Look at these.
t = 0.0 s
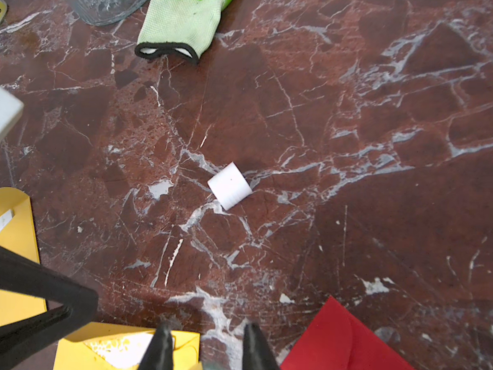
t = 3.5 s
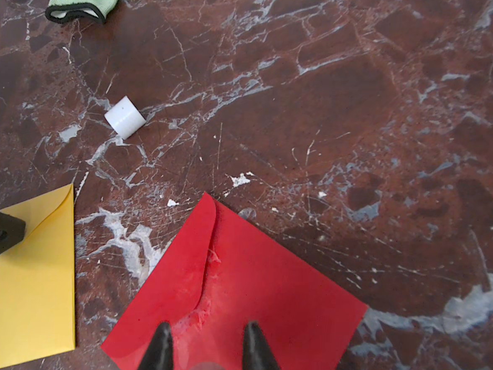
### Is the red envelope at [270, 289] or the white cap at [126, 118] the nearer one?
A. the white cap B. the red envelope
B.

